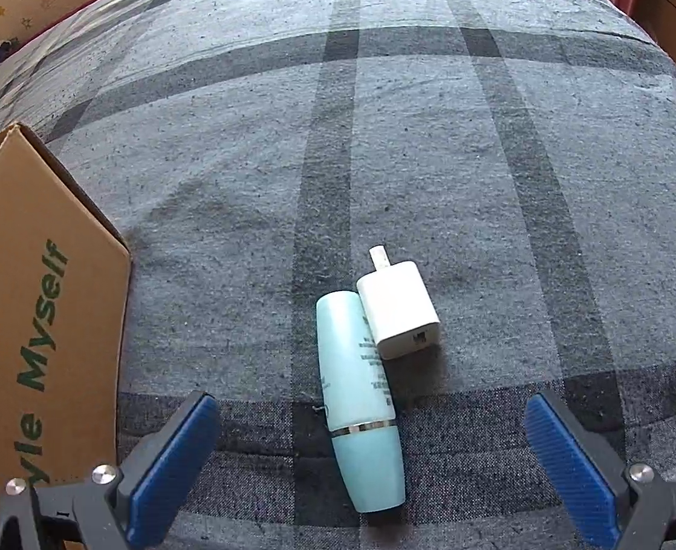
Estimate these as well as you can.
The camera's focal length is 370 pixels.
**the depth at the spot at pixel (x=447, y=31), in centimeters?**
26.2

**The white charger near (x=398, y=317) or the spot at pixel (x=99, y=98): which one is nearer the camera?**
white charger near (x=398, y=317)

**Depth-wise, the light blue bottle near (x=361, y=399) or the spot at pixel (x=540, y=101): which comes first?**
light blue bottle near (x=361, y=399)

**Looking from the camera, how much further away is the spot at pixel (x=125, y=228) than the spot at pixel (x=380, y=410), in centimeters?**
8.3

**Please give distance of the light blue bottle near (x=361, y=399) from the white charger near (x=398, y=317). I need it in centimeters.**
3.4

**At what distance from the camera does the spot at pixel (x=448, y=334) appear, in centimeters?**
15.1

**What depth would a depth sensor at the camera report for the spot at pixel (x=431, y=369), in centimeters?**
14.6

